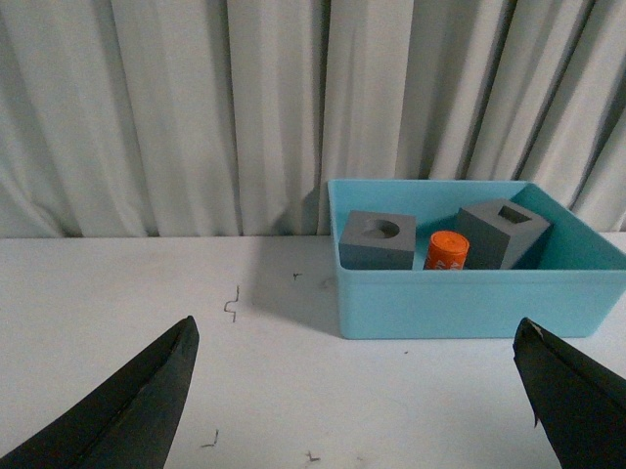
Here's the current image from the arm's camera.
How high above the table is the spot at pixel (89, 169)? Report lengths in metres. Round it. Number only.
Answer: 0.12
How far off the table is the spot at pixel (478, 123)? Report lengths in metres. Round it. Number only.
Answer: 0.18
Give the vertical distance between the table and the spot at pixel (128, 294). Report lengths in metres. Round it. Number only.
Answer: 0.00
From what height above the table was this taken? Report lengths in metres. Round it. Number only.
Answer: 0.33
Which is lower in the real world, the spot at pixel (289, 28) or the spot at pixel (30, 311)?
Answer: spot at pixel (30, 311)
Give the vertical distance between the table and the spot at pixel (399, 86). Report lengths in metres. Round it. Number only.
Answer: 0.24
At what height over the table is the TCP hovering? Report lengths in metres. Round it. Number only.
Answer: 0.26
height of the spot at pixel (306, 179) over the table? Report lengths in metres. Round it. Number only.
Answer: 0.10
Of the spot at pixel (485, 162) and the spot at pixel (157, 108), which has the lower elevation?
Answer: spot at pixel (485, 162)
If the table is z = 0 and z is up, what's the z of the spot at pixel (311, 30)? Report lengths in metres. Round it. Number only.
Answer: 0.30
